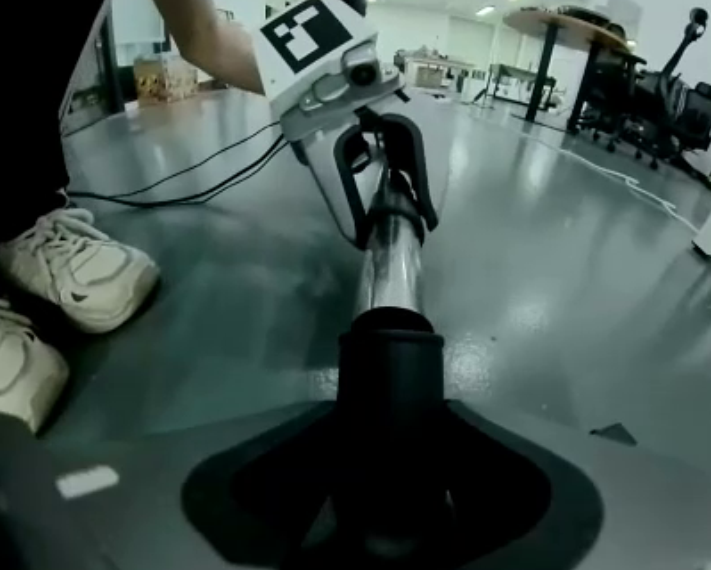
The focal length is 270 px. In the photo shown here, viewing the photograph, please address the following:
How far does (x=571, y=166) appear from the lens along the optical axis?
68.5 centimetres

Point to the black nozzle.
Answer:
(391, 360)

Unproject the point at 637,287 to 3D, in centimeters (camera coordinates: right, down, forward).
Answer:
(38.6, 0.8, 25.6)

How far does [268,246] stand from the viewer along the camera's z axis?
311mm

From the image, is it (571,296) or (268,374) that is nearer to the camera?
(268,374)

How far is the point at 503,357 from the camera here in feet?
0.662

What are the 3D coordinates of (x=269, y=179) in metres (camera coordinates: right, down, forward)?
(-0.157, -0.189, 0.464)

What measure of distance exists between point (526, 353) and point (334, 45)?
29.2 centimetres

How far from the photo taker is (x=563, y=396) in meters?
0.169

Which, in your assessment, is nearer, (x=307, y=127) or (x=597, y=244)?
(x=307, y=127)

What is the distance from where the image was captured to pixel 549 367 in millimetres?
190

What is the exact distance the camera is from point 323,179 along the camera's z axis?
19.7cm

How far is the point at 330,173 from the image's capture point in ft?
0.639

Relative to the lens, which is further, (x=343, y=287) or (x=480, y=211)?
(x=480, y=211)

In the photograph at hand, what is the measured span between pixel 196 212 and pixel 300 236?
0.185m

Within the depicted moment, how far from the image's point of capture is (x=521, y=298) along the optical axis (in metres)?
0.251

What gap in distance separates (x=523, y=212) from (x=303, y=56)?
403mm

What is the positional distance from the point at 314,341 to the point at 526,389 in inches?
6.85
